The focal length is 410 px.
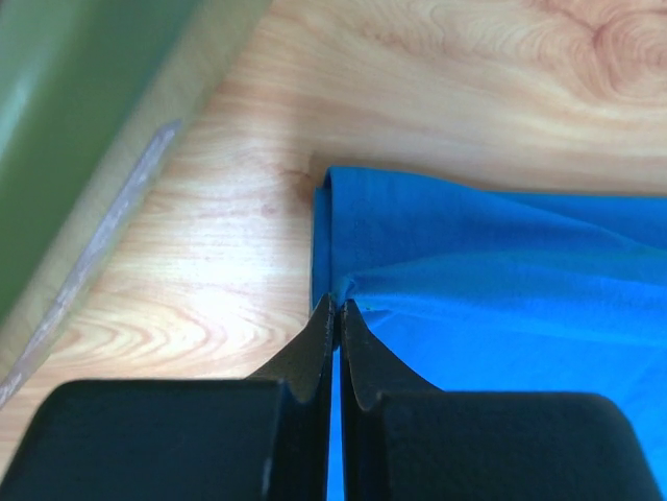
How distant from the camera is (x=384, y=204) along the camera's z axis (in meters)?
0.20

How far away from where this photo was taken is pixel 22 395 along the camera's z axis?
226 millimetres

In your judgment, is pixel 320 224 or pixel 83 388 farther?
pixel 320 224

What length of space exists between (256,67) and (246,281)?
0.10m

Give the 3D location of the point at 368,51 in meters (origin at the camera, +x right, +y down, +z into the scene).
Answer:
(0.013, -0.091, 0.183)

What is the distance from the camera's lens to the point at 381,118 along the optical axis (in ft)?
0.64

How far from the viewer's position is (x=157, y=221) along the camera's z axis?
0.20m

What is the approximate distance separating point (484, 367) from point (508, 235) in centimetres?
8.6

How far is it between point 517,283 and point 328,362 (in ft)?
0.49

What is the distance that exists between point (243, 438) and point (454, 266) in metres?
0.18

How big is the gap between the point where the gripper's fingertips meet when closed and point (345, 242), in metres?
0.06

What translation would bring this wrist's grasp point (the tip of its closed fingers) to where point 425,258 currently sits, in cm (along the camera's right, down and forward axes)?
(4.3, -1.8, 5.4)

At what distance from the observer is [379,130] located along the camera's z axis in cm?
19.6

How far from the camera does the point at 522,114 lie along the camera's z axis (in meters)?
0.20

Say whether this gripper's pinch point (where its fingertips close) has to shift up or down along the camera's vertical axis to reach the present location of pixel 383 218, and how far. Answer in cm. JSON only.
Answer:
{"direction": "up", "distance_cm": 3.8}

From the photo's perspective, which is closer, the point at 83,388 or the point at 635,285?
the point at 83,388

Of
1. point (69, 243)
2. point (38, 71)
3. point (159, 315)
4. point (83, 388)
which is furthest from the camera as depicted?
point (159, 315)

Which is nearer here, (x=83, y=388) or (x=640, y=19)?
(x=83, y=388)

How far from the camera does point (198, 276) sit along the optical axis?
212 mm

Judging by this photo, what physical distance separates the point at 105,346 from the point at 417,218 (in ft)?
0.59

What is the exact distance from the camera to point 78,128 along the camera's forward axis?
180 mm

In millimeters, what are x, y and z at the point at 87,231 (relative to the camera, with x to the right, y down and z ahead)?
(-124, -11, 196)

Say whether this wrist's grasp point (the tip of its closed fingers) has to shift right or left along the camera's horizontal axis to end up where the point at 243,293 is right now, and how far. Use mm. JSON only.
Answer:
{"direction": "left", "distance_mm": 51}

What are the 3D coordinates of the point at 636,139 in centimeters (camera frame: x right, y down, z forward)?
(15.4, -5.9, 20.9)

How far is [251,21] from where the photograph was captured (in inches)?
6.83

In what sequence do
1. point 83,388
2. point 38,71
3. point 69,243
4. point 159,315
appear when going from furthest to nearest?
point 159,315 → point 69,243 → point 38,71 → point 83,388

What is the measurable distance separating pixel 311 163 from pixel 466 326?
4.96 inches
